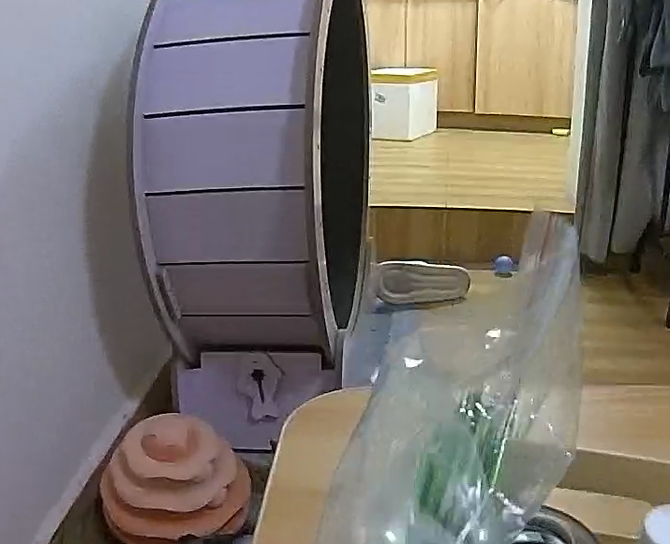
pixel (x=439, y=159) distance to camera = 2.78 m.
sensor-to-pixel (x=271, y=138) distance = 0.96 m.
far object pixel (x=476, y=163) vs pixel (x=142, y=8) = Pixel (x=476, y=163).
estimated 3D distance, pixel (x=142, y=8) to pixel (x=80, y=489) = 0.87 m.
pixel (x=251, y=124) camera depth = 0.96 m.
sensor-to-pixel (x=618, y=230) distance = 1.88 m.
